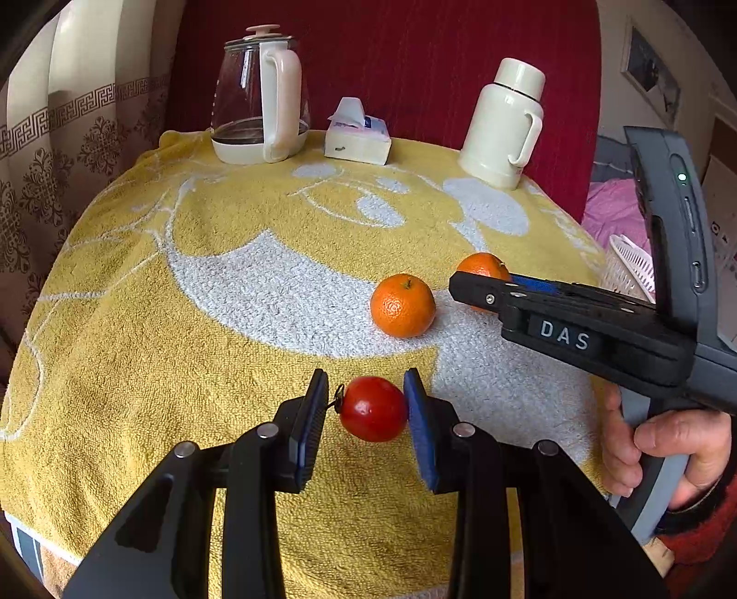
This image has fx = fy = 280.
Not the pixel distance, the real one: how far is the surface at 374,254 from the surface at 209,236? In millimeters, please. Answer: 143 millimetres
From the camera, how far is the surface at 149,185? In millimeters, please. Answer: 254 millimetres
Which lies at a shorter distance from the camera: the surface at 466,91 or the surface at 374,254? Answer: The surface at 374,254
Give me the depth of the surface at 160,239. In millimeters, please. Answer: 192 millimetres
